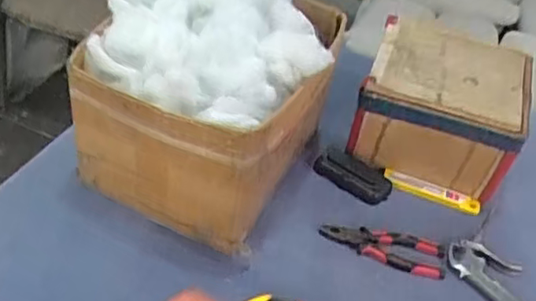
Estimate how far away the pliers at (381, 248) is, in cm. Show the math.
Edges: (319, 233), (444, 270)
True size across the line of sight ≈ 16.2 cm
Size in the image = √((444 − 319)² + (270 − 233)²) = 130 px
Focal length ≈ 600 px
Distance = focal length × true size ÷ size in the image = 600 × 16.2 ÷ 130 = 74.8 cm
